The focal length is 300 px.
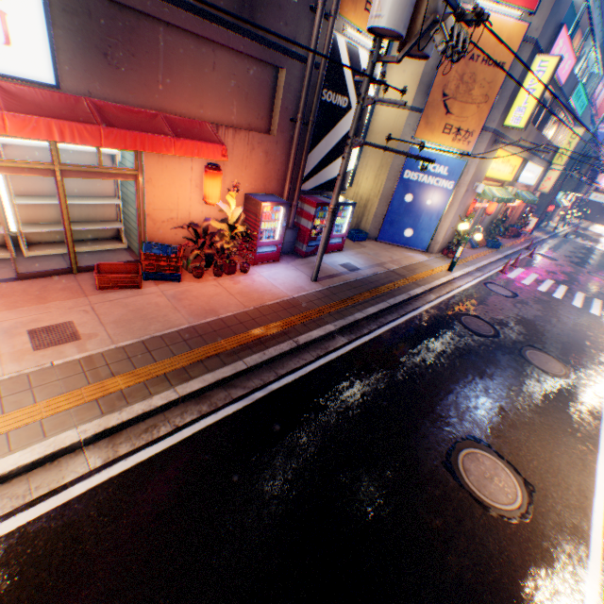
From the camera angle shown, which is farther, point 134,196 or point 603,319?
point 603,319

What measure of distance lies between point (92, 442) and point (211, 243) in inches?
195

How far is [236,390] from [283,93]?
26.4ft

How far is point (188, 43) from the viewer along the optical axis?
263 inches

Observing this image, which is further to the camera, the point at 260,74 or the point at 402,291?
the point at 402,291

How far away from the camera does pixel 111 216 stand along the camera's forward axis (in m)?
8.80

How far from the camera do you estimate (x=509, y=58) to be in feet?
37.8

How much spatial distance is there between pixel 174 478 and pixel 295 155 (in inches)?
349

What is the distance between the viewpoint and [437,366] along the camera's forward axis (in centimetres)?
773

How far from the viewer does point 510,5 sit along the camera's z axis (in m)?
10.8

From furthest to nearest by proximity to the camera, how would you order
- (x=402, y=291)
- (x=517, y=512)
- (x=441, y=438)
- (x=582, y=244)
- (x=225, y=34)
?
1. (x=582, y=244)
2. (x=402, y=291)
3. (x=225, y=34)
4. (x=441, y=438)
5. (x=517, y=512)

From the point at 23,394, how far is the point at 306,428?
14.3 ft

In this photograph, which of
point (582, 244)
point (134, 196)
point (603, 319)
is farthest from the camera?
point (582, 244)

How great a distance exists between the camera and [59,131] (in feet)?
16.6

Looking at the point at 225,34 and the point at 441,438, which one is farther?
the point at 225,34

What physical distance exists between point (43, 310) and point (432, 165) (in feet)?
48.1

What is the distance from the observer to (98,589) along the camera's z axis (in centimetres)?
311

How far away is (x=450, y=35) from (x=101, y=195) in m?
8.90

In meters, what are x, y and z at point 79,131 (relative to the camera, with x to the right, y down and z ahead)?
(-3.86, -2.96, 5.25)

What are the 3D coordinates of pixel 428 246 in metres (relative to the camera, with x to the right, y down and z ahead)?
(6.54, -2.85, 15.57)

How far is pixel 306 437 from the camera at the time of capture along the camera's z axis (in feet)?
16.9

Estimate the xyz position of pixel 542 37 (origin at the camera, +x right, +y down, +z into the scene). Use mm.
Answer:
(9252, -10197, 11633)

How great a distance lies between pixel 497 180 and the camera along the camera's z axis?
18.5 m
